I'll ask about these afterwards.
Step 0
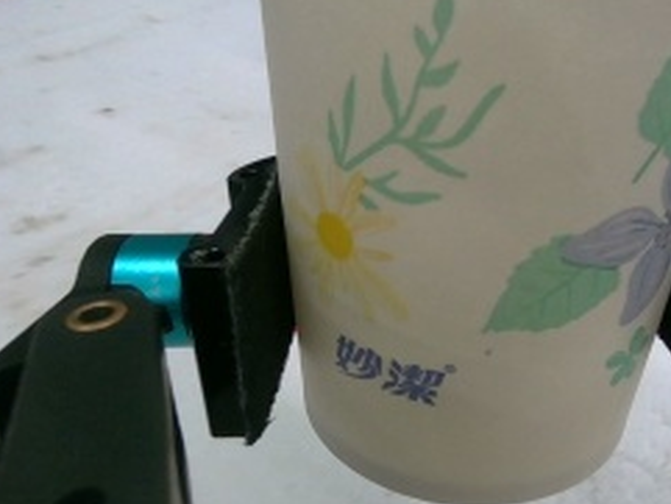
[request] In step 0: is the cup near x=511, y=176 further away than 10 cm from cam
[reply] No.
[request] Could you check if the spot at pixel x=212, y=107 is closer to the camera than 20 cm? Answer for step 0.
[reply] No.
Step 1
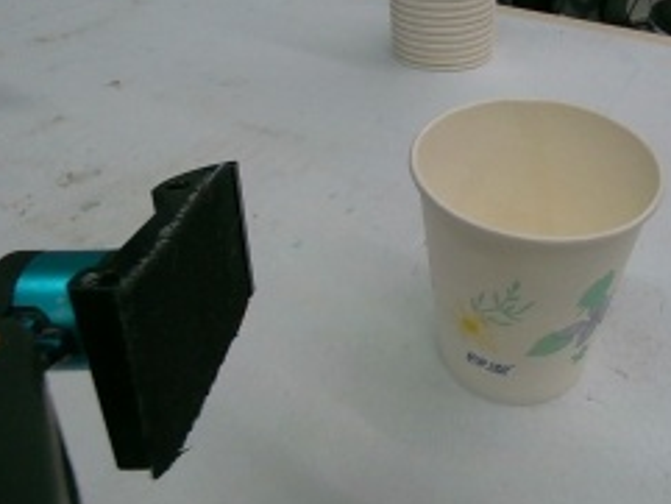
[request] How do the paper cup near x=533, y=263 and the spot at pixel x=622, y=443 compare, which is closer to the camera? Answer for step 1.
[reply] The paper cup near x=533, y=263.
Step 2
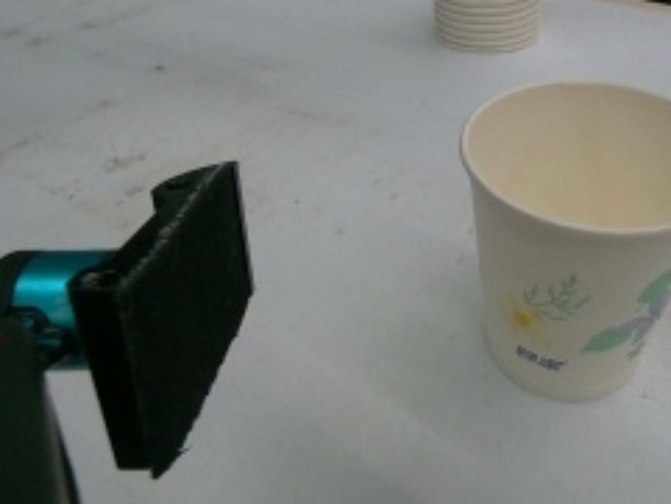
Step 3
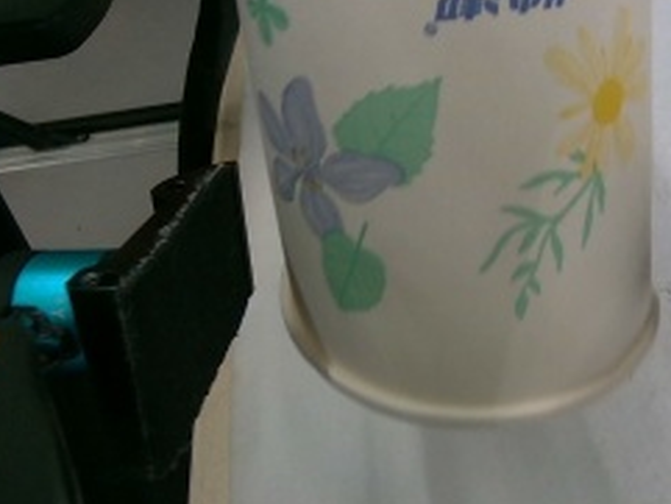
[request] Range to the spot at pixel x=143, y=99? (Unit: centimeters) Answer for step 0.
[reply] 39.2 cm.
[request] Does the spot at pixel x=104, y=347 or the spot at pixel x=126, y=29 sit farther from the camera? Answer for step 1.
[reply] The spot at pixel x=126, y=29.
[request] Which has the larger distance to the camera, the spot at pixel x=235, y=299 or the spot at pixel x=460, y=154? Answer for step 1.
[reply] The spot at pixel x=460, y=154.
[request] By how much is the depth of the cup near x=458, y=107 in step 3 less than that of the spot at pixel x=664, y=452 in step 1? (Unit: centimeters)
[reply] 10.2 cm.
